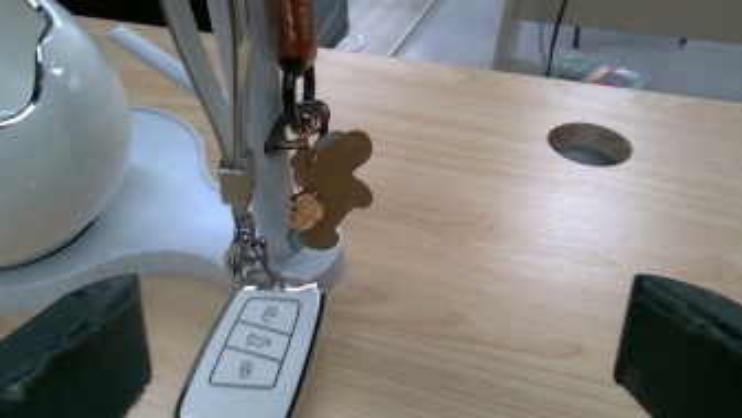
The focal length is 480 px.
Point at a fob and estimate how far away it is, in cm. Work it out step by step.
Position in the image: (245, 386)
Edges: (204, 343), (305, 377)
Size in pixels = sqrt((305 - 204)^2 + (377 - 343)^2) = 107 px
Actual size: about 3.8 cm
Distance = focal length * actual size / size in pixels = 480 * 3.8 / 107 = 17.0 cm
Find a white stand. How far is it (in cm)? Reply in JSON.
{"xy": [159, 232], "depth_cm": 23.4}
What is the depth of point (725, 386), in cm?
6.7
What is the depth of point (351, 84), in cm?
36.0
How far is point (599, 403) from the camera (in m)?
0.177
